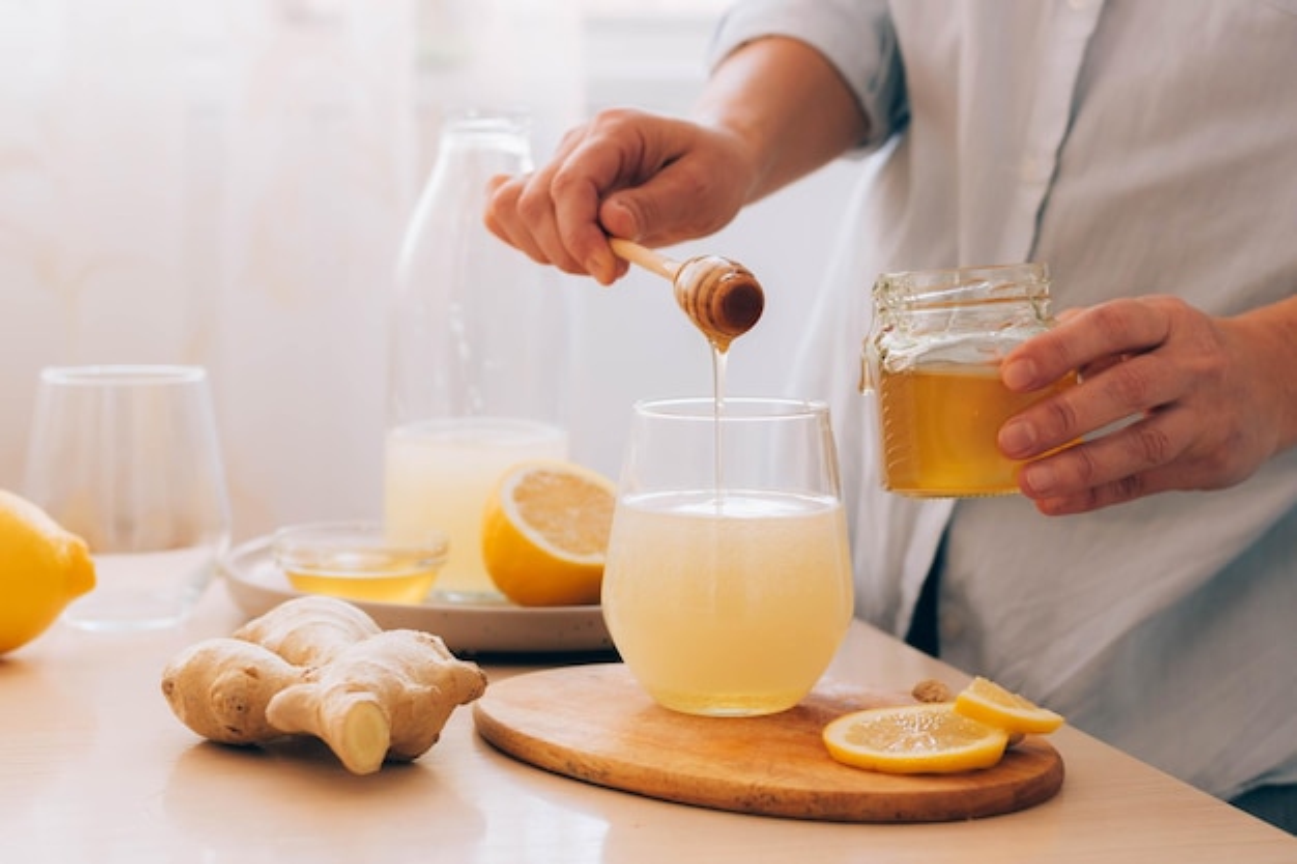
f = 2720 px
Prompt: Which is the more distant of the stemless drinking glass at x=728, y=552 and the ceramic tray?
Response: the ceramic tray

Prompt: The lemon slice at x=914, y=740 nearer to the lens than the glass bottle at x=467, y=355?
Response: yes

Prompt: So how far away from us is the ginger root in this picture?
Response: 36.1 inches

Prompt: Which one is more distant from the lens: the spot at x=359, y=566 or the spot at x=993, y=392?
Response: the spot at x=359, y=566

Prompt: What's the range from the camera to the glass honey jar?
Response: 39.1 inches

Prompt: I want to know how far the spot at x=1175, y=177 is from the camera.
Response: 47.3 inches

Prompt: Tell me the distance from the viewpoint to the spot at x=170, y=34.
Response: 68.1 inches

